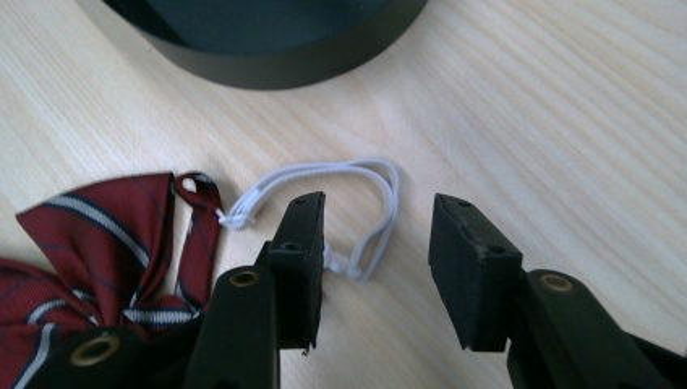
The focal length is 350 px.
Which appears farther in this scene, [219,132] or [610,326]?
[219,132]

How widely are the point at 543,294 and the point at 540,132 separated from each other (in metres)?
0.098

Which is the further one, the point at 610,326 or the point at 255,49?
the point at 255,49

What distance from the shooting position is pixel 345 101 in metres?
0.146

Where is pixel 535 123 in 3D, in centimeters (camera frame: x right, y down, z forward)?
(7.7, -2.8, 14.0)

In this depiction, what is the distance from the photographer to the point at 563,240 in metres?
0.134

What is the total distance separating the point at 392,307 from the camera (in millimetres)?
135

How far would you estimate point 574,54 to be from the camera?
143mm

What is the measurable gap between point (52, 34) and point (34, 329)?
0.127 meters

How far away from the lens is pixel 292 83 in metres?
0.142

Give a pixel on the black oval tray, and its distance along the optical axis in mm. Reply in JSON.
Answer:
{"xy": [277, 33], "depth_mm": 149}

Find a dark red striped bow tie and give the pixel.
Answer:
(88, 243)

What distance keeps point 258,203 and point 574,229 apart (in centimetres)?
12.2

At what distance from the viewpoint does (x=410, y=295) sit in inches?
5.31

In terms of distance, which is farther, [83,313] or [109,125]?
[109,125]

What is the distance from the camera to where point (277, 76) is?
0.439ft

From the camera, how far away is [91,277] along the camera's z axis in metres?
0.129

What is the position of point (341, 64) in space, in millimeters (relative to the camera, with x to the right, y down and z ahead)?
(-1, -51, 137)

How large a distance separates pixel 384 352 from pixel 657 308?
0.333 ft
